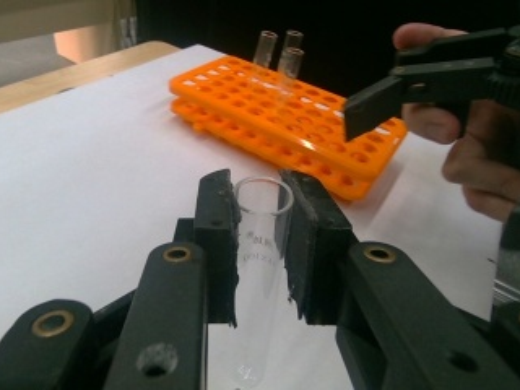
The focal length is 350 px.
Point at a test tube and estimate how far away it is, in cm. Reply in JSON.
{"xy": [257, 294], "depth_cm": 9.9}
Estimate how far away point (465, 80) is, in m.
0.185
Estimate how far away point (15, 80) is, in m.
1.867
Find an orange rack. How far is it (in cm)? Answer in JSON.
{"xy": [281, 122], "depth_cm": 35.2}
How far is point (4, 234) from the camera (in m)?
0.272
